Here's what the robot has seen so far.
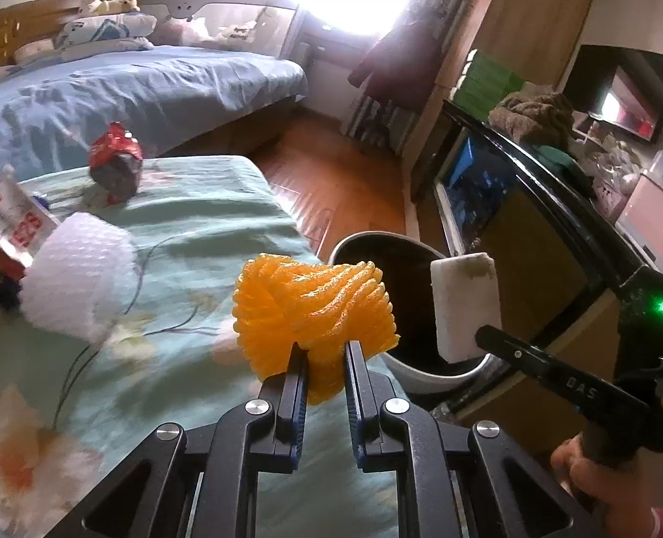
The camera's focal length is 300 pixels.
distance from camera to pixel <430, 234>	1038 mm
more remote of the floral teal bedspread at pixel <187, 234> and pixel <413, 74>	pixel <413, 74>
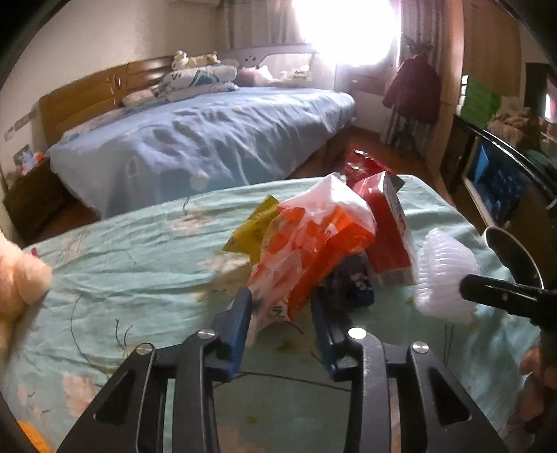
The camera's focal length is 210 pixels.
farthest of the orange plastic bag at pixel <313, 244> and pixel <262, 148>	pixel <262, 148>
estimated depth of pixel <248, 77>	1681 mm
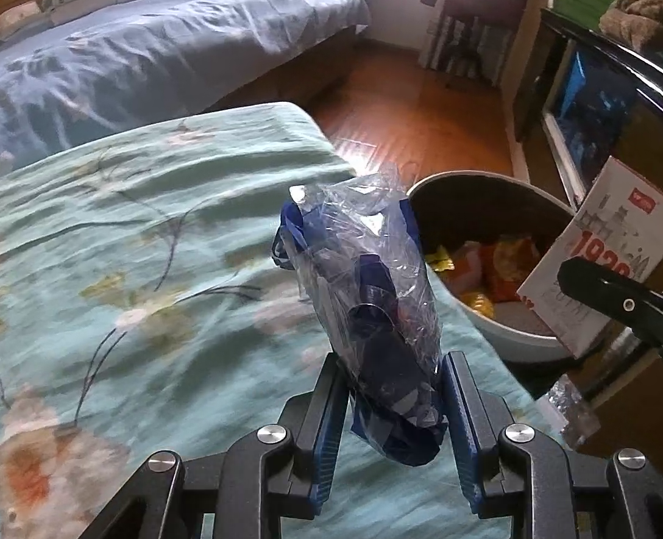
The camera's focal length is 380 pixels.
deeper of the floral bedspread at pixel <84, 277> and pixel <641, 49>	pixel <641, 49>
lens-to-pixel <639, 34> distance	577 mm
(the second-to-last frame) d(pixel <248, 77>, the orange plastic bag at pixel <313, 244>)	2273 mm
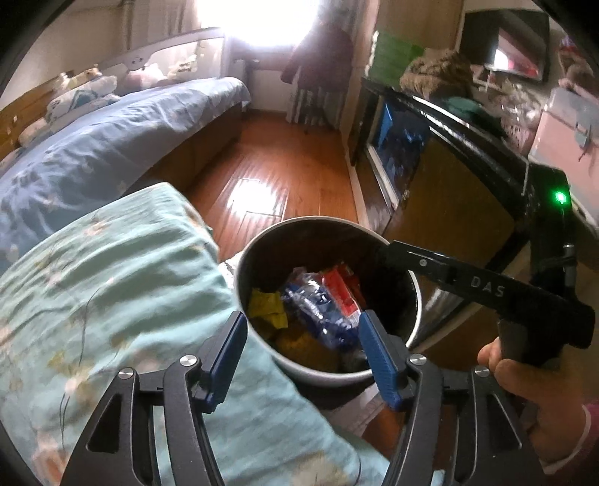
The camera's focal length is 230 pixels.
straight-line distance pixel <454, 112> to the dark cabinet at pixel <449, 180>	383 mm
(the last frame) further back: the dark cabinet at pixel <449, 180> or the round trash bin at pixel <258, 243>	the dark cabinet
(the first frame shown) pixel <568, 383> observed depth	115 mm
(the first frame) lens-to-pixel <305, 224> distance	1208 mm
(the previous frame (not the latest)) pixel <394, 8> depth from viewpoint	2106 mm
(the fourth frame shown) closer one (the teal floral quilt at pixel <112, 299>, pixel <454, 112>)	the teal floral quilt at pixel <112, 299>
